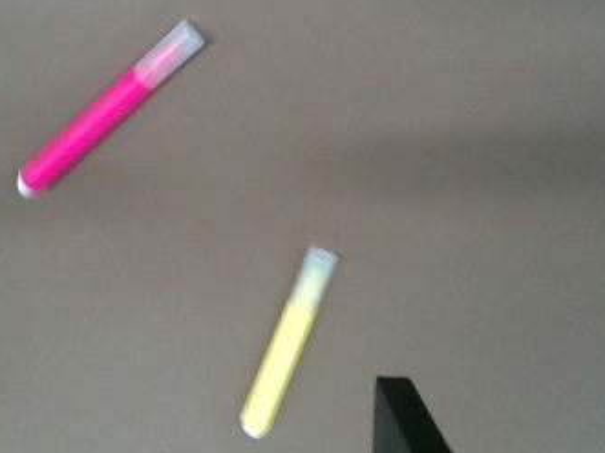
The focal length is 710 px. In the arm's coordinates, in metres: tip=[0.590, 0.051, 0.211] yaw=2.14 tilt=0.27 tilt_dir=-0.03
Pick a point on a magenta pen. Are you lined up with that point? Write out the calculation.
Magenta pen: at (181, 44)
Where the gripper would land: (260, 110)
Gap right in the image ≈ -0.039 m
Gap up in the image ≈ 0.034 m
Image right, in the arm's axes = (cos(yaw), sin(yaw)) = (cos(2.14), sin(2.14)) = (-0.539, 0.842)
Image up, in the arm's axes = (-sin(yaw), cos(yaw)) = (-0.842, -0.539)
Move = gap right × image right + gap up × image up = -0.039 × (-0.539, 0.842) + 0.034 × (-0.842, -0.539) = (-0.008, -0.051) m
Goal = tip + move = (0.590, 0.051) + (-0.008, -0.051) = (0.582, 0.000) m
Length of the move = √((-0.008)² + (-0.051)²) = 0.052 m
Lined up (within 0.02 m)? 0.052 ≥ 0.02, so no
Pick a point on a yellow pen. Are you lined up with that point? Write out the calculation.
Yellow pen: at (298, 315)
Where the gripper would land: (260, 110)
Gap right in the image ≈ 0.024 m
Gap up in the image ≈ -0.121 m
Image right, in the arm's axes = (cos(yaw), sin(yaw)) = (cos(2.14), sin(2.14)) = (-0.539, 0.842)
Image up, in the arm's axes = (-sin(yaw), cos(yaw)) = (-0.842, -0.539)
Move = gap right × image right + gap up × image up = 0.024 × (-0.539, 0.842) + (-0.121) × (-0.842, -0.539) = (0.089, 0.085) m
Goal = tip + move = (0.590, 0.051) + (0.089, 0.085) = (0.679, 0.136) m
Length of the move = √(0.089² + 0.085²) = 0.123 m
Lined up (within 0.02 m)? 0.123 ≥ 0.02, so no
